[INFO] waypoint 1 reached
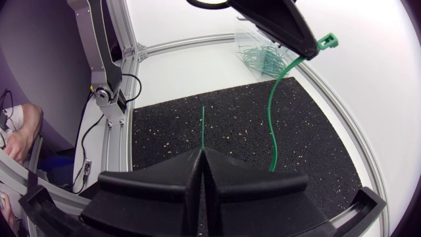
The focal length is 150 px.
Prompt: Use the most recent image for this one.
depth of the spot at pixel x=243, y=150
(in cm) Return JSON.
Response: {"result_cm": 32.9}

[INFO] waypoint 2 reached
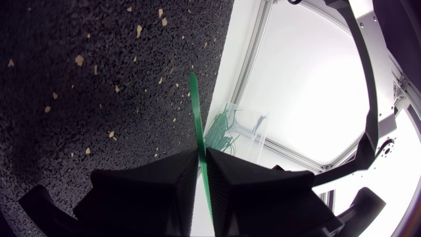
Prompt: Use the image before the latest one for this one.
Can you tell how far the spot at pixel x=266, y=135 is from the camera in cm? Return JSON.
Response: {"result_cm": 35.1}

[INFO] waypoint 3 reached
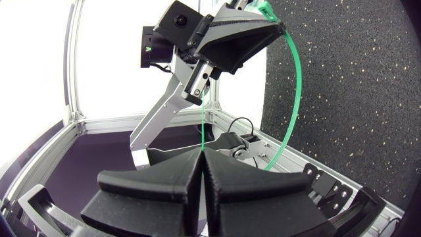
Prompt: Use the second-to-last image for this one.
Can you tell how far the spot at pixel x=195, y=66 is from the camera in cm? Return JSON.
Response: {"result_cm": 16.6}

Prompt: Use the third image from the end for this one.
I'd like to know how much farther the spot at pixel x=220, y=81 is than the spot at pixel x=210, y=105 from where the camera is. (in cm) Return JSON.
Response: {"result_cm": 8.1}

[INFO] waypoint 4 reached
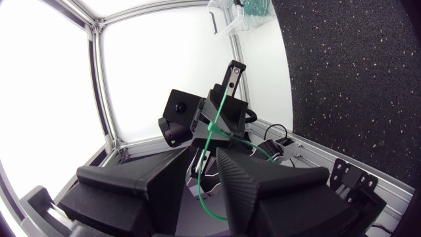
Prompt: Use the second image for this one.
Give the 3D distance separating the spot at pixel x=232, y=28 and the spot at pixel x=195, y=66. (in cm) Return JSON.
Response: {"result_cm": 14.8}

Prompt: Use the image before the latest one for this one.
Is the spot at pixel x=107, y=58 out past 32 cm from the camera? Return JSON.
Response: {"result": true}

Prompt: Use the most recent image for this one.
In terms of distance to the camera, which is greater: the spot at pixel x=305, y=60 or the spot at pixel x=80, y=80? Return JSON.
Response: {"result": "spot at pixel x=80, y=80"}

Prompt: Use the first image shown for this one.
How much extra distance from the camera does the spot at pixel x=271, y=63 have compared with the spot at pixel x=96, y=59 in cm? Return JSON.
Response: {"result_cm": 23.8}

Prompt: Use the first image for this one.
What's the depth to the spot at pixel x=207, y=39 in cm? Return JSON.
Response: {"result_cm": 67.9}

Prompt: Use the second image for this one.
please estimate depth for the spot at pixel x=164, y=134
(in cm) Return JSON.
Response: {"result_cm": 17.2}

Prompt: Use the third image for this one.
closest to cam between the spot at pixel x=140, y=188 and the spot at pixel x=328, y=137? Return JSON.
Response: {"result": "spot at pixel x=140, y=188"}

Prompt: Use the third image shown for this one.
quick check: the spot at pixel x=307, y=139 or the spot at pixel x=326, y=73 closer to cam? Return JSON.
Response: {"result": "spot at pixel x=326, y=73"}

